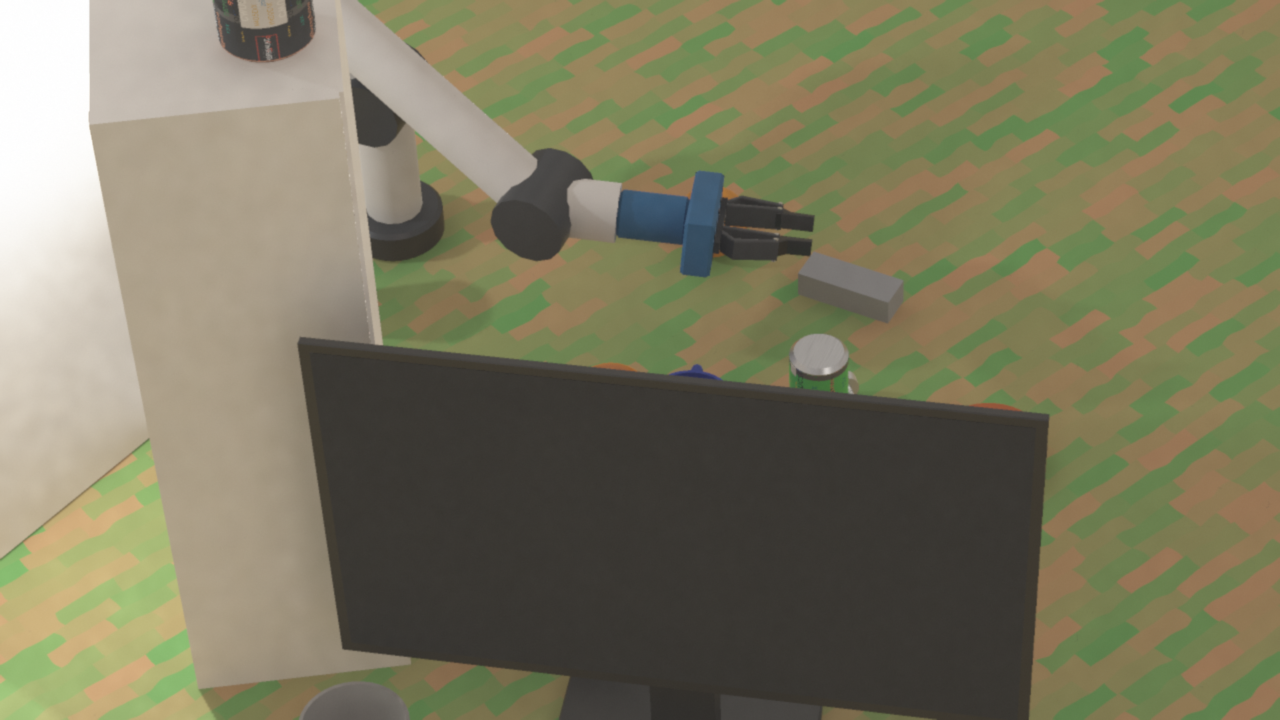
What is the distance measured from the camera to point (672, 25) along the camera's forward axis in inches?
139.94

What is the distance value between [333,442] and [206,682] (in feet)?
1.190

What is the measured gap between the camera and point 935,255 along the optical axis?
327.9cm

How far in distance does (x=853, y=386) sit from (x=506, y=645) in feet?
1.676

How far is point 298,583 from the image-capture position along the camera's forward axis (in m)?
2.836

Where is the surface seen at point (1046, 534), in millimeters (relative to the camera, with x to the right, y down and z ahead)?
(363, 156, 3007)

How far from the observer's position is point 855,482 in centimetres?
256.9

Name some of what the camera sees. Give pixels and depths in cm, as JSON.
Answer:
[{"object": "block", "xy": [850, 287], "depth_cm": 321.0}]

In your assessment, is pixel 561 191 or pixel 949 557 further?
pixel 561 191

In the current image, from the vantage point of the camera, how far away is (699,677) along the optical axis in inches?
108.73

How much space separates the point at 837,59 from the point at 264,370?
1.031 metres

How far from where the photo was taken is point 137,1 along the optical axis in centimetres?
257.8

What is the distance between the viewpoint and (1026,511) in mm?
2556

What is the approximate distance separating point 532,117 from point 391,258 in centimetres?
25.6

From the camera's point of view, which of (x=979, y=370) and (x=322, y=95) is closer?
(x=322, y=95)

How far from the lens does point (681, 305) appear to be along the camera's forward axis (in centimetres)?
324.1

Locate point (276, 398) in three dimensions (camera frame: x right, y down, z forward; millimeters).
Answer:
(-290, 31, 2685)

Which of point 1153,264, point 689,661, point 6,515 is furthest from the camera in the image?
point 1153,264
